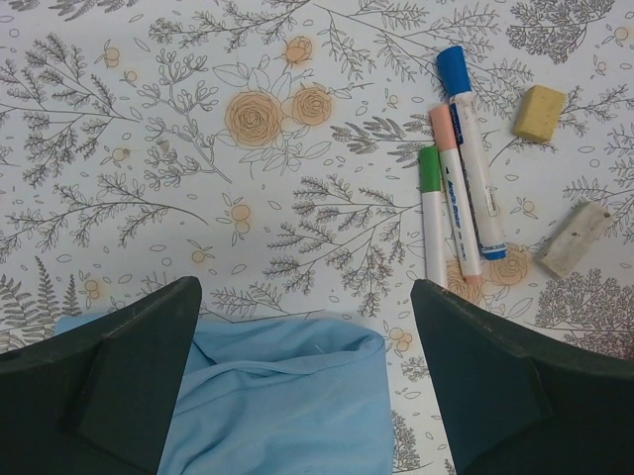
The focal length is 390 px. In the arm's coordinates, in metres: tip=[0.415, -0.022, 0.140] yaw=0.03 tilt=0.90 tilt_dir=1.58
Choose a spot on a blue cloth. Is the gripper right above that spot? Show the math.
Blue cloth: at (280, 398)
Spot straight below the gripper: (304, 270)
Error right in the picture ≈ -0.015 m
Error up in the picture ≈ -0.076 m
Picture right, in the arm's axes = (cos(yaw), sin(yaw)) = (cos(0.03), sin(0.03)) = (1.000, 0.030)
Picture up, in the arm's axes = (-sin(yaw), cos(yaw)) = (-0.030, 1.000)
Move = error right × picture right + error up × picture up = -0.015 × (1.000, 0.030) + (-0.076) × (-0.030, 1.000) = (-0.013, -0.076) m
Target = tip + move = (0.415, -0.022) + (-0.013, -0.076) = (0.402, -0.098) m
Length of the move = √((-0.013)² + (-0.076)²) = 0.077 m
Lined up (within 0.02 m)? 0.077 ≥ 0.02, so no
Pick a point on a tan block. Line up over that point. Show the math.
Tan block: at (542, 104)
Spot straight below the gripper: (304, 270)
Error right in the picture ≈ 0.156 m
Error up in the picture ≈ 0.110 m
Picture right, in the arm's axes = (cos(yaw), sin(yaw)) = (cos(0.03), sin(0.03)) = (1.000, 0.030)
Picture up, in the arm's axes = (-sin(yaw), cos(yaw)) = (-0.030, 1.000)
Move = error right × picture right + error up × picture up = 0.156 × (1.000, 0.030) + 0.110 × (-0.030, 1.000) = (0.153, 0.115) m
Target = tip + move = (0.415, -0.022) + (0.153, 0.115) = (0.568, 0.093) m
Length of the move = √(0.153² + 0.115²) = 0.191 m
Lined up already (within 0.02 m)? 0.191 ≥ 0.02, so no
